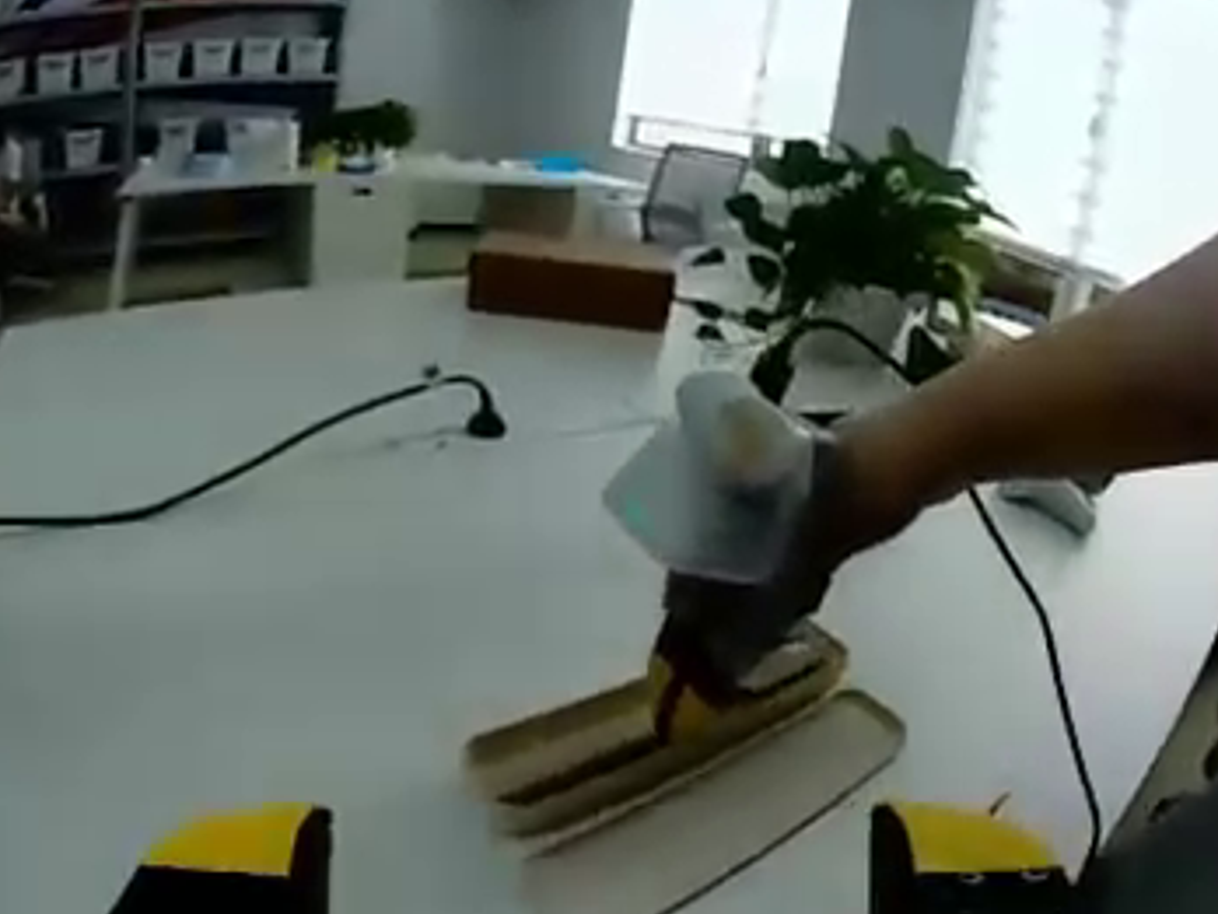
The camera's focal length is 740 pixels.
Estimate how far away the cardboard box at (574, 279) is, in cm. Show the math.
Actual size ~ 29.7 cm
Edge pixels: (469, 268), (675, 291)
Size in the image = sqrt((675 - 469)**2 + (291 - 268)**2) = 207 px
Depth = focal length * actual size / size in the image = 740 * 29.7 / 207 = 106.2 cm
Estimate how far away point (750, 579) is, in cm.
28.2
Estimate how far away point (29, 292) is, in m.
3.38
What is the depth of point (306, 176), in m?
2.64
